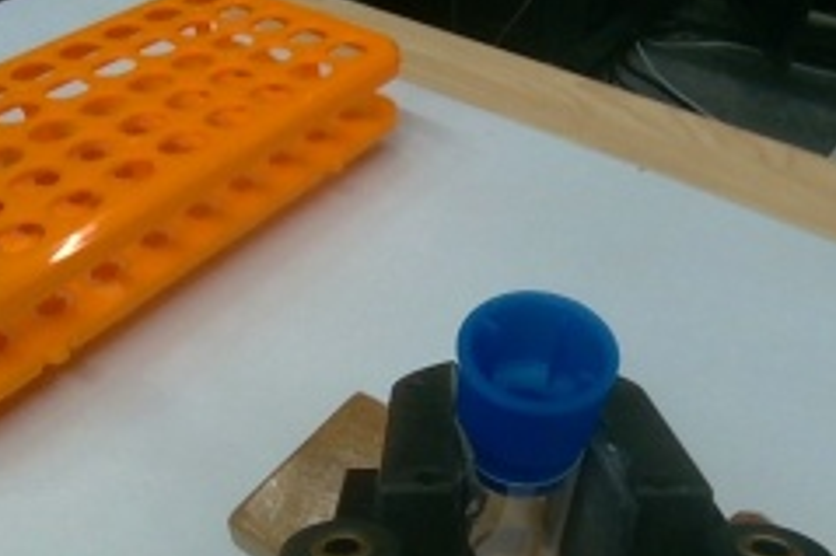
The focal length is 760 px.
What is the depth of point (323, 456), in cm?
13.3
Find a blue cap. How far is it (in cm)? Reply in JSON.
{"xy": [536, 347], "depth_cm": 8.3}
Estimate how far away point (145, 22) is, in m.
0.335
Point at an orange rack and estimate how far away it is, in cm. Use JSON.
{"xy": [36, 190], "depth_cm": 25.9}
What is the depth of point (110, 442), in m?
0.242
